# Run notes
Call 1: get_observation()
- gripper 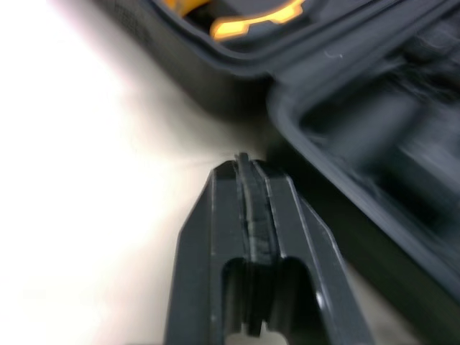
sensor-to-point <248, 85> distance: 3.9 in
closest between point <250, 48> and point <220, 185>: Point <220, 185>
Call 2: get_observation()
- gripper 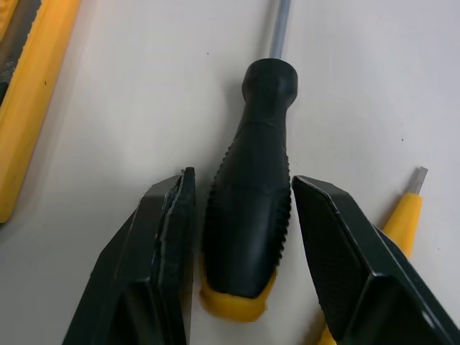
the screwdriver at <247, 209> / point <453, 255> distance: 3.2 in
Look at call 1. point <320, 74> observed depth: 3.9 in
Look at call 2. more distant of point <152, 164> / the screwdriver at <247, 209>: Point <152, 164>
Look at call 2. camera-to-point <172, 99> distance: 4.3 in
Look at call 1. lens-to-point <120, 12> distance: 5.3 in
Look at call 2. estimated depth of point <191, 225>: 3.0 in
